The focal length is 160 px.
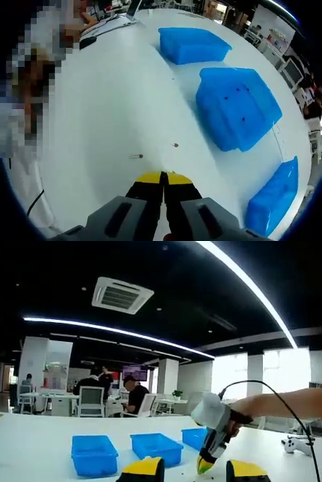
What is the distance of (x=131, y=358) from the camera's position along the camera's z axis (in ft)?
18.333

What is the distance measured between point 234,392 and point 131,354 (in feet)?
12.249

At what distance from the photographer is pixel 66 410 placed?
249.5 centimetres

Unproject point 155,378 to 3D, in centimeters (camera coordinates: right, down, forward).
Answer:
(-20.6, 59.7, 540.6)

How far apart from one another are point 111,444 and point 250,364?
4607 mm

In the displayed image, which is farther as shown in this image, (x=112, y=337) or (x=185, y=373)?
(x=185, y=373)

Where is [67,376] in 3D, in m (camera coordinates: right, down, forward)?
(-2.348, 0.250, 3.328)

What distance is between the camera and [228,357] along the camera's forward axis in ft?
15.370

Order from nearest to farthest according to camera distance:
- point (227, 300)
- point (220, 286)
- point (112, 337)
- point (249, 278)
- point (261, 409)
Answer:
point (261, 409)
point (249, 278)
point (220, 286)
point (227, 300)
point (112, 337)

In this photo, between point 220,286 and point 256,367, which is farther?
point 256,367

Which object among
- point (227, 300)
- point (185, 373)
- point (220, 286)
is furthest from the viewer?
point (185, 373)

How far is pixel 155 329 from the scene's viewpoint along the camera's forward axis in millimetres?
3954

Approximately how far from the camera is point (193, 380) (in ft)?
17.300

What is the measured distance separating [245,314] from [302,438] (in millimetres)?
2870

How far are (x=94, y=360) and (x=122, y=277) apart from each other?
401.3cm

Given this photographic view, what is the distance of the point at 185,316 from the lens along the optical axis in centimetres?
322.4

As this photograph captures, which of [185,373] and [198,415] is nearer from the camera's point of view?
[198,415]

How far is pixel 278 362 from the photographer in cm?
343.3

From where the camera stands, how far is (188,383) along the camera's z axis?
5.350 metres

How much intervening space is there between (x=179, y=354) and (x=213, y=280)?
340.3 centimetres

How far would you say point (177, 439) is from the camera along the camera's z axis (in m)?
0.642

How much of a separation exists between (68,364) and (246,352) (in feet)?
16.460

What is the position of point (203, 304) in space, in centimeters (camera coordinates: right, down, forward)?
(77.5, -111.7, 276.5)
